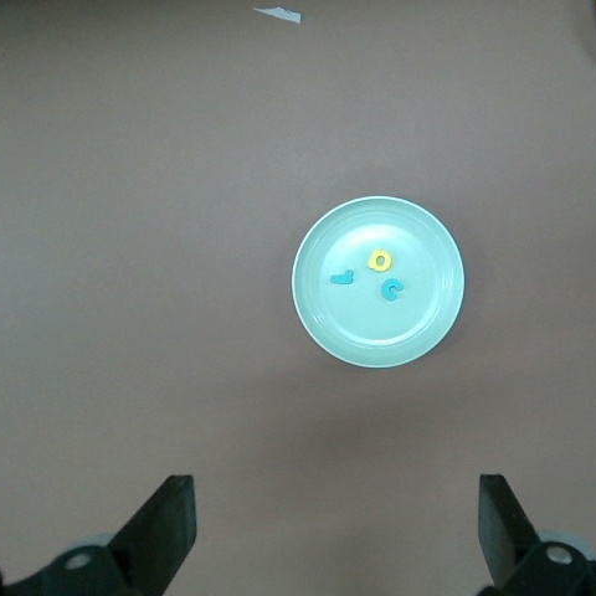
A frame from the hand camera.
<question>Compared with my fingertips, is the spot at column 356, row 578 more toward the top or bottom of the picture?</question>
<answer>The spot at column 356, row 578 is closer to the bottom edge than the fingertips.</answer>
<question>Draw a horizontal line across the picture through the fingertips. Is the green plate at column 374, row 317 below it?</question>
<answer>Nope.</answer>
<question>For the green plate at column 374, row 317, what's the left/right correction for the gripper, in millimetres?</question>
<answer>I need to move sideways to line up with the green plate at column 374, row 317, and the move is 16 millimetres to the right.</answer>
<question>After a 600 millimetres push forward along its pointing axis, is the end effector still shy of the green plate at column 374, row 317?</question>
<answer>Nope</answer>
